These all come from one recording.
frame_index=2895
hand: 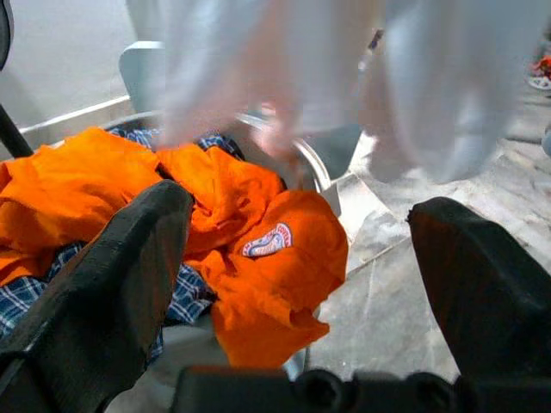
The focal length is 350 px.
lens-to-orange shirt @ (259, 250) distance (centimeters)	34.9
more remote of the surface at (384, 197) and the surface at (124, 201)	surface at (384, 197)
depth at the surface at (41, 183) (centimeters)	30.3
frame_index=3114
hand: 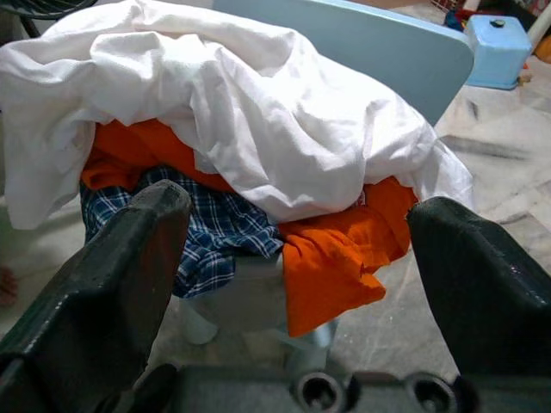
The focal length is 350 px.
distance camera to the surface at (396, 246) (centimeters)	34.5
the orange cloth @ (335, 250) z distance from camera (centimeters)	28.1
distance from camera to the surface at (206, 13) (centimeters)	31.5
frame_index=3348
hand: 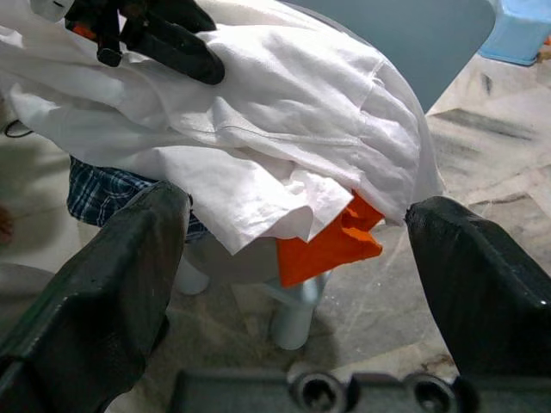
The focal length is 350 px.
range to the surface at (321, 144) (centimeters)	28.1
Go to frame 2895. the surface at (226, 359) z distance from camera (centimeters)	31.1
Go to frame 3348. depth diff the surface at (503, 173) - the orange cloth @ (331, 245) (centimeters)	75.1
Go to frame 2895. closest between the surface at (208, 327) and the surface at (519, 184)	surface at (208, 327)
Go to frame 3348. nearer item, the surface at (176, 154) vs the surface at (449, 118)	surface at (176, 154)
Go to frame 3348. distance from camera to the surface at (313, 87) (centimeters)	28.1
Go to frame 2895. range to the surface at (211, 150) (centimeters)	44.7
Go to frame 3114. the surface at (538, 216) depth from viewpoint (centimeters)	102.4
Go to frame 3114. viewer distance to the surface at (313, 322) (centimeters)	32.7
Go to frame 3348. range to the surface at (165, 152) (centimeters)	25.7
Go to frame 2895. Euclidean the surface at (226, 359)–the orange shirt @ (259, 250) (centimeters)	10.4
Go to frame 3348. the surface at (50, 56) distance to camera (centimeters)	26.1
